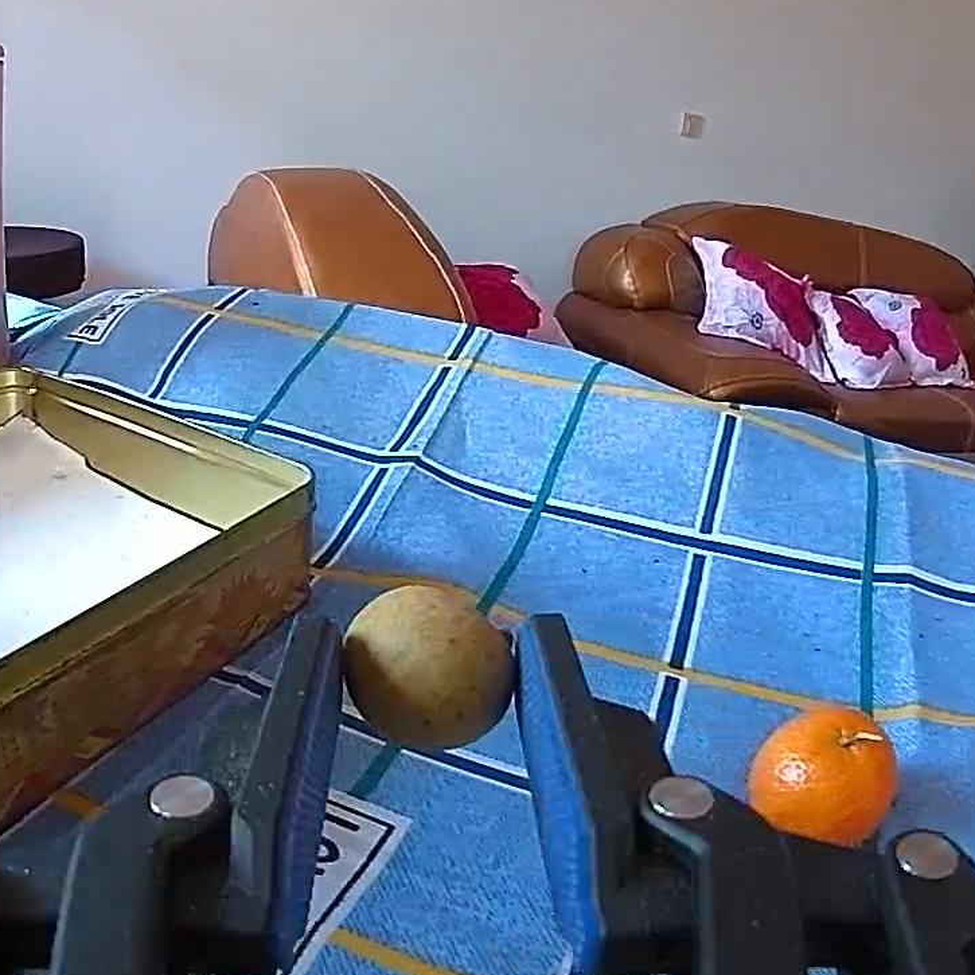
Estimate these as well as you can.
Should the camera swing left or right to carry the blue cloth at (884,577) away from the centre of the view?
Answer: left
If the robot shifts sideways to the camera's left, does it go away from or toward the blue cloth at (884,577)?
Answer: away from
